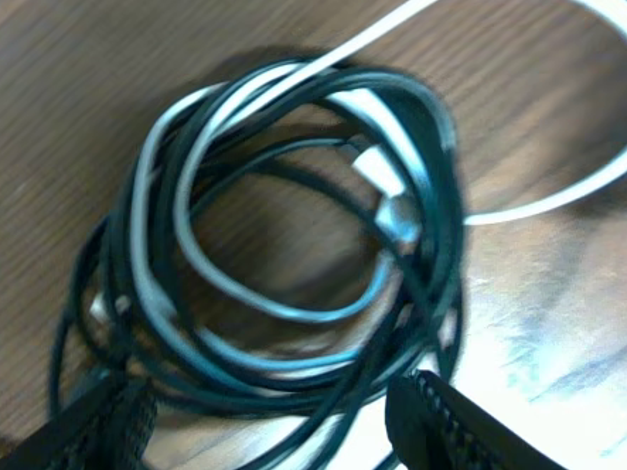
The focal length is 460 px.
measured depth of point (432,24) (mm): 166
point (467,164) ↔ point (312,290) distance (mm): 70
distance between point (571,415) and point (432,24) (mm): 144
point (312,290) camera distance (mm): 164
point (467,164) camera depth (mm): 166
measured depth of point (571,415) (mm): 165
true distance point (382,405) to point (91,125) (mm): 146
